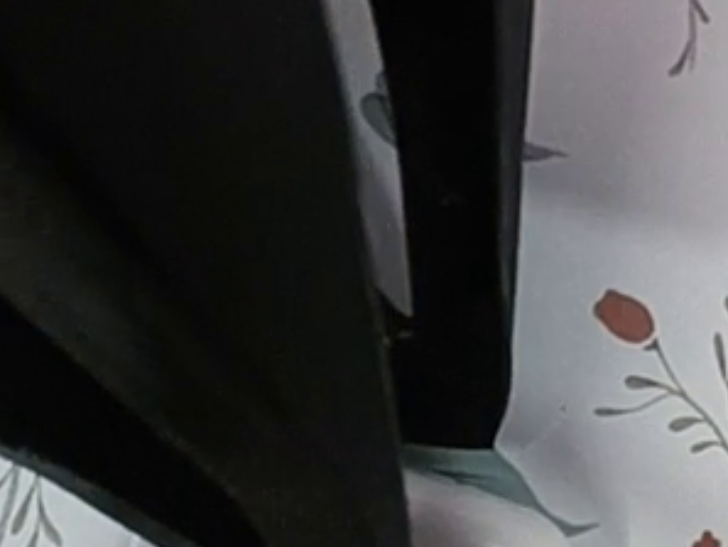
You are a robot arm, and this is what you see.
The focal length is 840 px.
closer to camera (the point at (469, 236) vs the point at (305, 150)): The point at (305, 150)
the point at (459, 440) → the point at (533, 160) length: 0.037 m
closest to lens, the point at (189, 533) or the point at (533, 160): The point at (189, 533)
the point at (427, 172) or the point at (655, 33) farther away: The point at (655, 33)
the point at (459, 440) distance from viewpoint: 0.099 m
